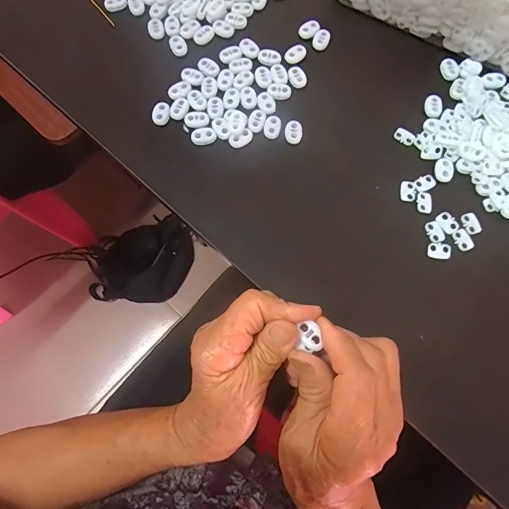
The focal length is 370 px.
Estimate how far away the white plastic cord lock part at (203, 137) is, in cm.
33.4
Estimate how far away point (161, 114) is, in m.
0.335
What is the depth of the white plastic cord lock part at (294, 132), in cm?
33.6
